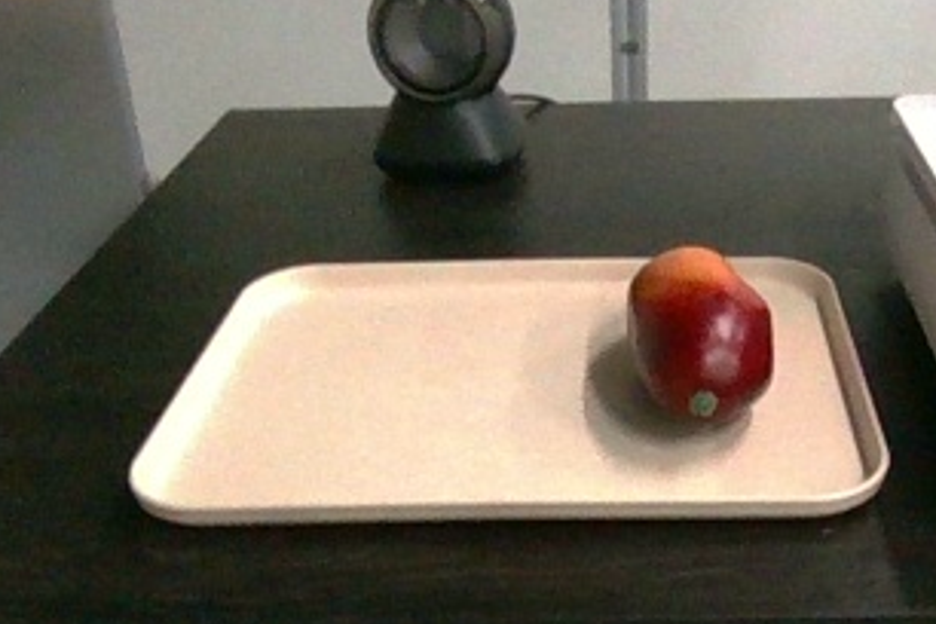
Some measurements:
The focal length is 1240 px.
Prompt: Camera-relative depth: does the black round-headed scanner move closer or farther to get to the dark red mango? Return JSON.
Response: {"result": "closer"}

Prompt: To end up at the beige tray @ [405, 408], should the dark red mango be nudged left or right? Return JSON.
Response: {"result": "left"}

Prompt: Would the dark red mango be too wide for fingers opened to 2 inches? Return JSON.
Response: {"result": true}

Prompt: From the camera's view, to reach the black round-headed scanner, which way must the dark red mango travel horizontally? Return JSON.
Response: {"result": "left"}

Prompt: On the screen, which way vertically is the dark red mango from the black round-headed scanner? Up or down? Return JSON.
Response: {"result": "down"}

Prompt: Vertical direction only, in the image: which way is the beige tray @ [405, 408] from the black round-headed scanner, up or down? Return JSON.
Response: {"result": "down"}

